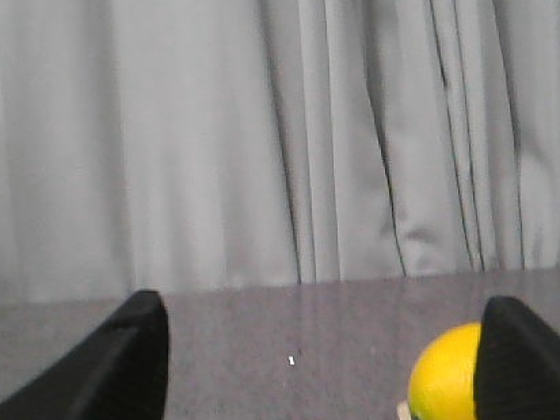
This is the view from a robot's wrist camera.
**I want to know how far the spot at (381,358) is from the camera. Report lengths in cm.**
It's roughly 61.0cm from the lens.

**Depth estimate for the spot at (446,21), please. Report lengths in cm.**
The depth is 73.7cm.

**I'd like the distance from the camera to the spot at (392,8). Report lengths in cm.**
The spot at (392,8) sits about 75.5cm away.

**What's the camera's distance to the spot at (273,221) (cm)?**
I'd estimate 80.6cm.

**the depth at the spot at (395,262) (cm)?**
It's 82.5cm away.

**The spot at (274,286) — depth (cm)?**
It's 81.6cm away.

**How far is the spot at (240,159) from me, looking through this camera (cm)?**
78.5cm or so.

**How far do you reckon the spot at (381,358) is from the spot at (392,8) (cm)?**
Best guess: 39.6cm.

